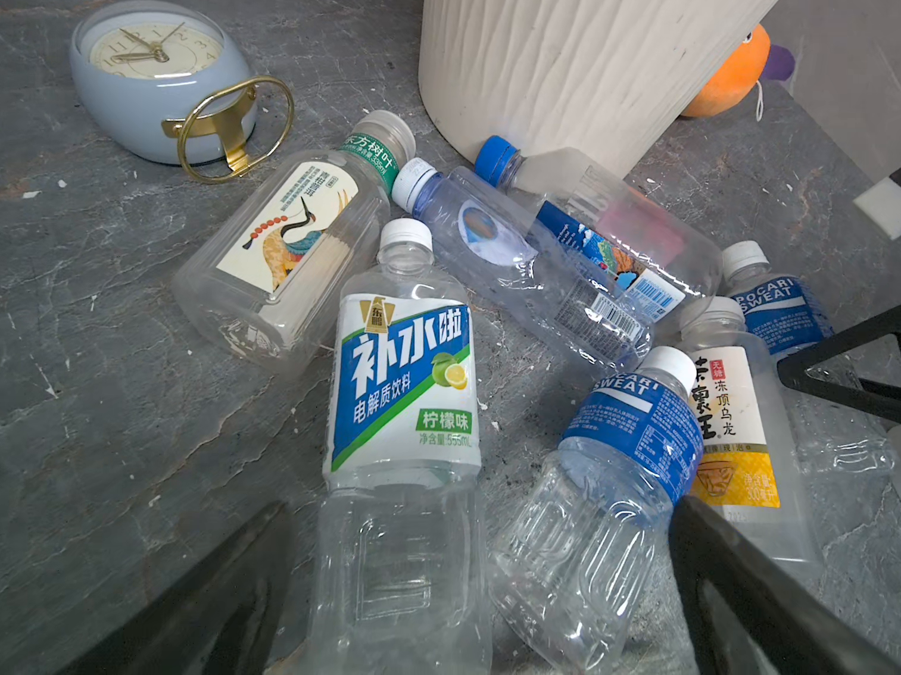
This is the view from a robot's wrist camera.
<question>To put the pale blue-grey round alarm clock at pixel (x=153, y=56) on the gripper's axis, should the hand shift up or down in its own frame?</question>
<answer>up</answer>
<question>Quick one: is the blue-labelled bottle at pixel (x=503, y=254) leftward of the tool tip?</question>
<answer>nope</answer>
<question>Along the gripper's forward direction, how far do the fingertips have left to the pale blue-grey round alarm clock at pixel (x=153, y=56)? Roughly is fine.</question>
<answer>20 cm</answer>
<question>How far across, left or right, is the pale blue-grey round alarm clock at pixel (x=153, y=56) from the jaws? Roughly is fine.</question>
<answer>left: 18 cm</answer>
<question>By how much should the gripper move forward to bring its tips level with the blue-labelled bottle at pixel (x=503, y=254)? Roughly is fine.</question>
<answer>16 cm</answer>
